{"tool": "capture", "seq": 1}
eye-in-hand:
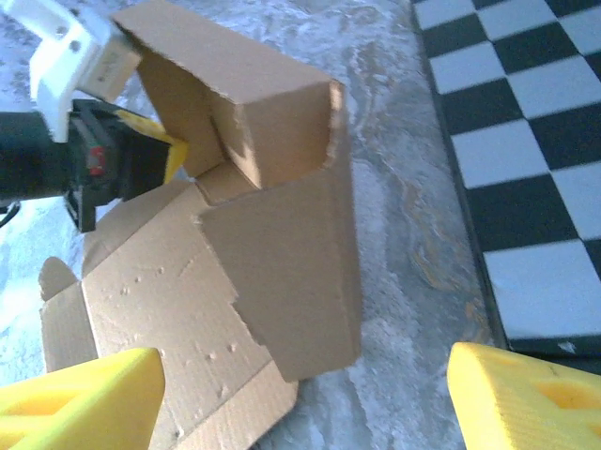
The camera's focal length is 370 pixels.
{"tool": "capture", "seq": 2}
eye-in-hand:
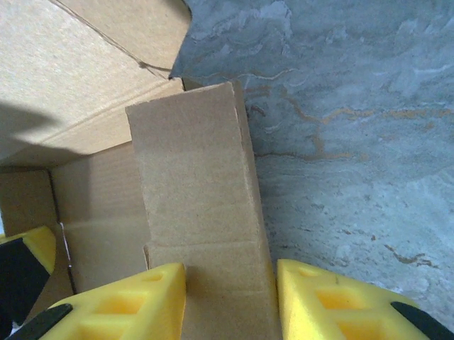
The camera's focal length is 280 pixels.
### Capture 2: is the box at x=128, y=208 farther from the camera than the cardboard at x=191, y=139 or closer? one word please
farther

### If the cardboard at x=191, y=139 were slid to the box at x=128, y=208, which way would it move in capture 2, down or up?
down

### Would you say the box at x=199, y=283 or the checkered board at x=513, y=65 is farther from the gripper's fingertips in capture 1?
checkered board

